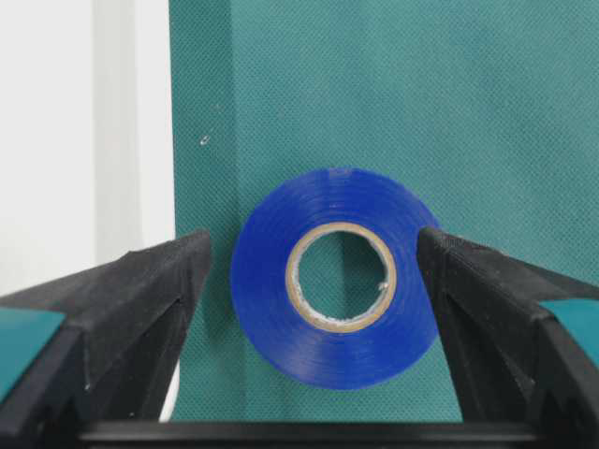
<question>whether point [335, 309] is farther from the viewer than point [547, 367]</question>
<answer>yep</answer>
<question>how far away is point [197, 390] from the camera in this shot
No need to be exact.</question>
<answer>217 millimetres</answer>
<question>What is the range offset of point [43, 104] behind point [481, 403]? No need to be exact.</question>
<answer>107 millimetres</answer>
<question>Point [493, 36] is how far from the camera? No need to be exact.</question>
<answer>217 millimetres</answer>
<question>What's the camera depth reading for point [469, 80]? No need to be exact.</question>
<answer>217 millimetres</answer>
<question>Point [481, 403] to point [335, 309], how far? No need to be exact.</question>
<answer>97 millimetres</answer>
